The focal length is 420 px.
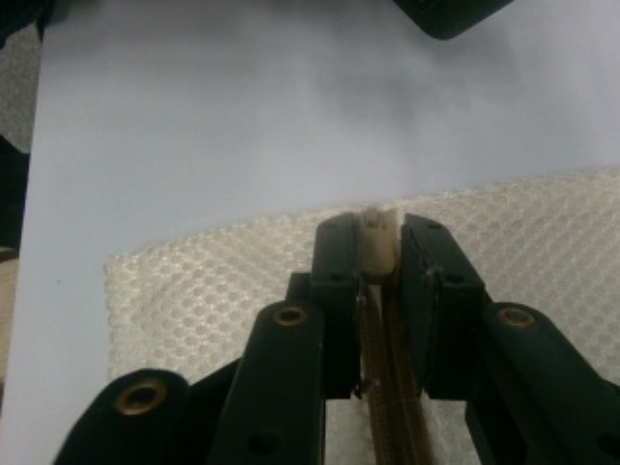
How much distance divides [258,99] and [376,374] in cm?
10.7

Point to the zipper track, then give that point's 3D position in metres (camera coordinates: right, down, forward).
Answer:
(392, 407), at (0.016, 0.035, 0.083)

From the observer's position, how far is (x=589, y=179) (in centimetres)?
12.5

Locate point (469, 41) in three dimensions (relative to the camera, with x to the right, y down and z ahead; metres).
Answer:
(0.058, -0.069, 0.148)

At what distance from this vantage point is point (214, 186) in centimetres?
14.4

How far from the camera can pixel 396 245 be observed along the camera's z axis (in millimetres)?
95

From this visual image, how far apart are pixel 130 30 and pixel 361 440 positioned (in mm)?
171

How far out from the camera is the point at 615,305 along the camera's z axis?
111 millimetres

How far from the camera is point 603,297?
11.3cm

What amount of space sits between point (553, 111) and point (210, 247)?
12.0cm

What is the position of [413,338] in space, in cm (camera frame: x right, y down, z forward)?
(1.9, 2.0, 7.7)

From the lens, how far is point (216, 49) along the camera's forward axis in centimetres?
16.2

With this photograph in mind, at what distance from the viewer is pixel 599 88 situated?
13.5 cm

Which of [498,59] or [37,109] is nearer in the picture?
[498,59]

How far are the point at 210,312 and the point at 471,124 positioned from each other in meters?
0.10

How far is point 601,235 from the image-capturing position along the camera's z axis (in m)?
0.12

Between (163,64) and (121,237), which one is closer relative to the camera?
(121,237)
